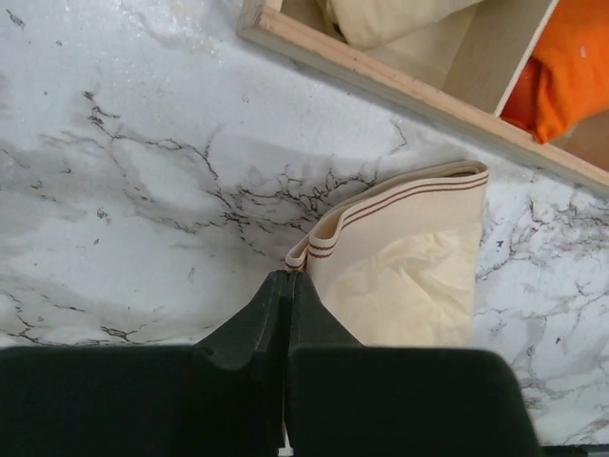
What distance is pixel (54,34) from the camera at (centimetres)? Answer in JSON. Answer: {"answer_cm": 14.4}
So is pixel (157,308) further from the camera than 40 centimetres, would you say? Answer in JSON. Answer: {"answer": false}
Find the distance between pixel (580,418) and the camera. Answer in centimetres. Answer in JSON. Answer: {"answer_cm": 42.6}
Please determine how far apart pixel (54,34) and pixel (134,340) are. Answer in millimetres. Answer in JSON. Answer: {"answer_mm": 152}
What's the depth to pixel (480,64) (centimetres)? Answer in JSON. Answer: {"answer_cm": 17.9}
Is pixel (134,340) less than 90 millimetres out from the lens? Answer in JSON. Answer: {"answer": false}
